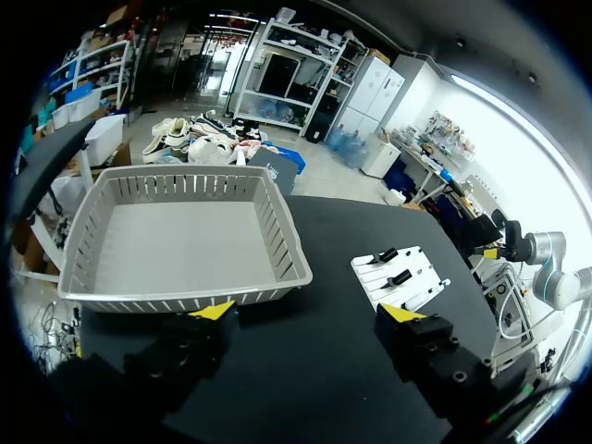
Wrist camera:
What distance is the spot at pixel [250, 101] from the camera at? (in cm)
Roughly 240 cm.
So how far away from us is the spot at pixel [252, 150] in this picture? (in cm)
The depth is 83 cm.
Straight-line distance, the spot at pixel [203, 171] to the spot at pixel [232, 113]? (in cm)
approx 305 cm
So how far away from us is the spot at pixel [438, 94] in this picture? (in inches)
Somewhere near 98 in.
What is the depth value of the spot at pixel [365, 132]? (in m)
3.19 m or so.
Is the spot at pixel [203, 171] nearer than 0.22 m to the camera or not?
no
